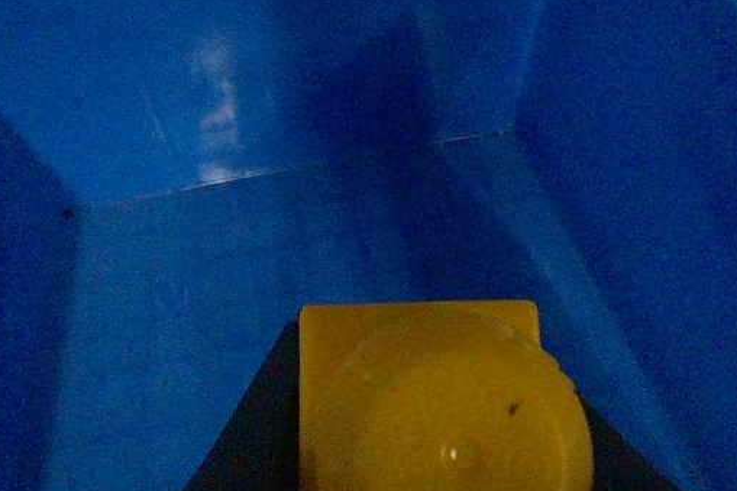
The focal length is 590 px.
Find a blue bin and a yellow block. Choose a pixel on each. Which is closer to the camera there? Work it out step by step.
Blue bin: at (495, 81), depth ≈ 35.9 cm
Yellow block: at (448, 439), depth ≈ 6.2 cm
Depths: 6.2 < 35.9
Answer: yellow block
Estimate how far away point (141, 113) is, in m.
0.340
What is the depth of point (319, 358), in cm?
7.4
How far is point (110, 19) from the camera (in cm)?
29.6
